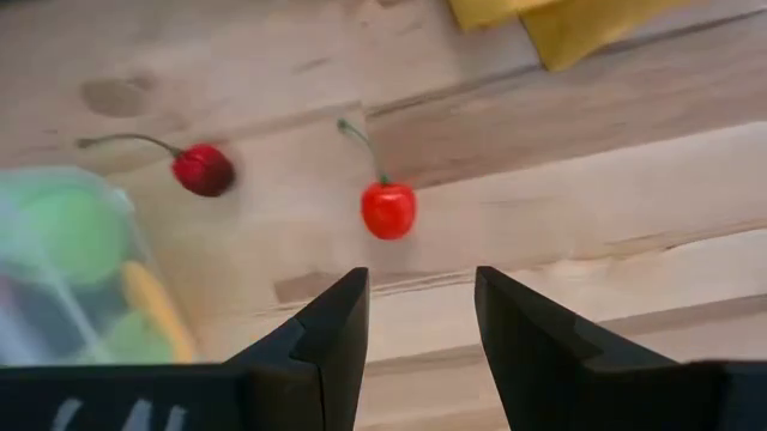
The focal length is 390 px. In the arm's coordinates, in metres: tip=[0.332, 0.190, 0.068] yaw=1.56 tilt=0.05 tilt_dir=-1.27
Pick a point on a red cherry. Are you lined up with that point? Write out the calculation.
Red cherry: at (387, 198)
Going straight down, the gripper lands at: (422, 198)
Gap right in the picture ≈ -0.014 m
Gap up in the picture ≈ 0.006 m
Picture right, in the arm's axes = (cos(yaw), sin(yaw)) = (cos(1.56), sin(1.56)) = (0.011, 1.000)
Picture up, in the arm's axes = (-sin(yaw), cos(yaw)) = (-1.000, 0.011)
Move = gap right × picture right + gap up × picture up = -0.014 × (0.011, 1.000) + 0.006 × (-1.000, 0.011) = (-0.006, -0.014) m
Target = tip + move = (0.332, 0.190) + (-0.006, -0.014) = (0.326, 0.176) m
Distance to move = √((-0.006)² + (-0.014)²) = 0.015 m
Lined up (within 0.02 m)? 0.015 < 0.02, so yes
